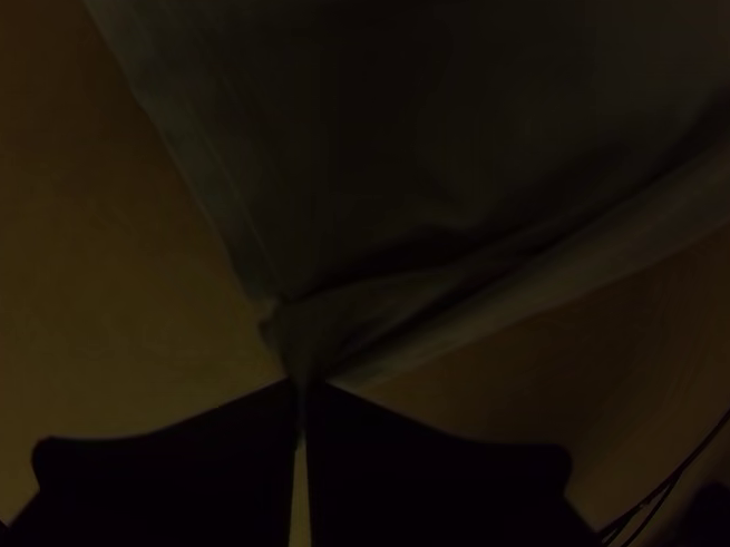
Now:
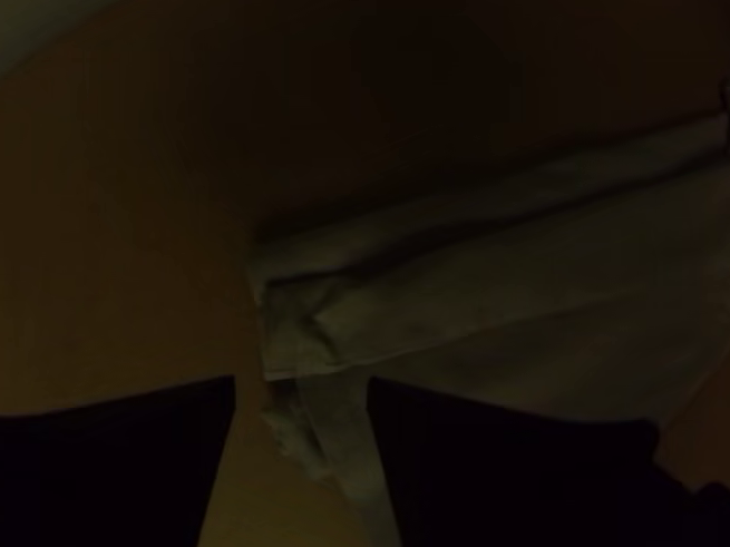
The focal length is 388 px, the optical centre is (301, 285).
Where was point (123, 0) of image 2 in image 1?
out of view
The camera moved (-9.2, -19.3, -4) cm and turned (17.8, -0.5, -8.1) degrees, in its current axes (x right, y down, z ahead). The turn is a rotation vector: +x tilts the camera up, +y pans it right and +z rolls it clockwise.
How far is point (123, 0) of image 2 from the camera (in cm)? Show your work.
Same point in image 1: out of view, so can't triangulate
Depth: about 17.9 cm
